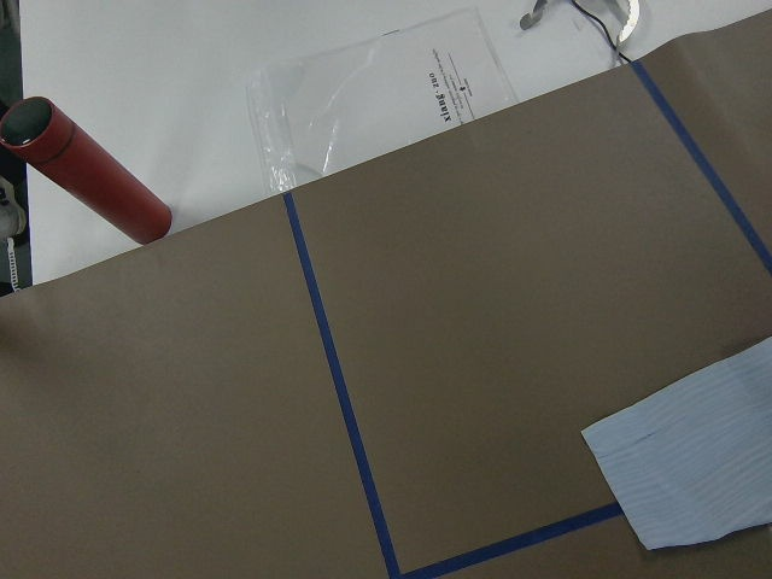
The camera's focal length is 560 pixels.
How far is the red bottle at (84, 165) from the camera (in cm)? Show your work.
Physical span: about 22.1 cm
Opposite edges: (7, 110), (171, 226)
Span in the image = sqrt((171 - 7)^2 + (226 - 110)^2) = 201 px
Depth = focal length * physical span / span in the image = 560 * 22.1 / 201 = 61.6 cm
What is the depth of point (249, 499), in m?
0.49
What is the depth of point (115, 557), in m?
0.50
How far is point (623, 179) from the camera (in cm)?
53.9
